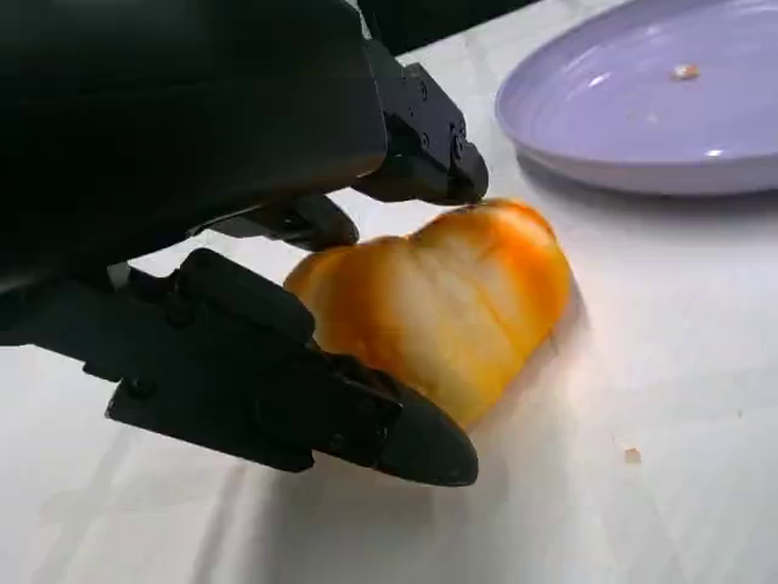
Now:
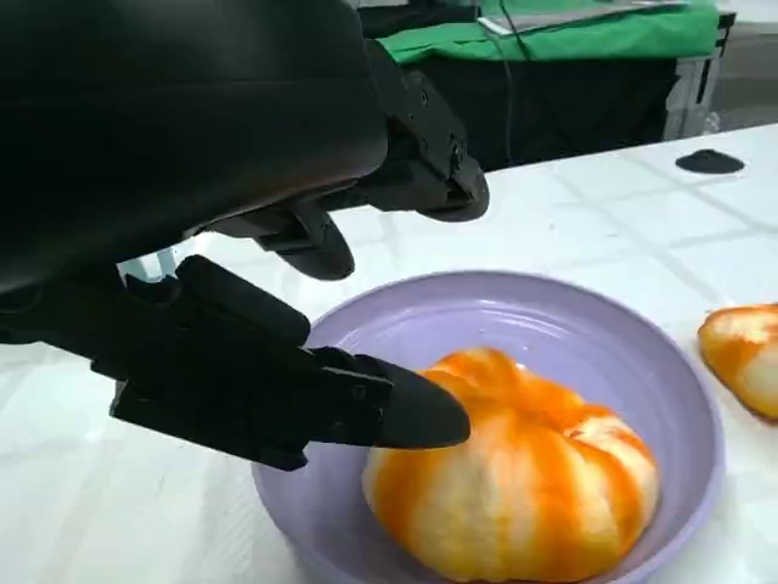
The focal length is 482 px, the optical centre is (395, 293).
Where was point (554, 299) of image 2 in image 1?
out of view
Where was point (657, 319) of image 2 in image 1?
out of view
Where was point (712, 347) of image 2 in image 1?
out of view
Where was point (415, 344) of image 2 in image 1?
[646, 67]
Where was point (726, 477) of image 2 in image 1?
out of view
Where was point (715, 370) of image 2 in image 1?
out of view
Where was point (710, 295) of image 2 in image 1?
out of view
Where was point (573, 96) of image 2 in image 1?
out of view
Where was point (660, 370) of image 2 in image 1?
out of view
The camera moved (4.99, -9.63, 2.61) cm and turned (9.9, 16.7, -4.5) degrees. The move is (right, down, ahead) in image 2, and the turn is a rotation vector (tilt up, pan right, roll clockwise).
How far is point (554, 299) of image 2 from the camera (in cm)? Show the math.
In image 1: out of view, so can't triangulate
Estimated depth ≈ 27.7 cm
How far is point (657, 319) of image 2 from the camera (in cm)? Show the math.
In image 1: out of view, so can't triangulate
Estimated depth ≈ 28.1 cm
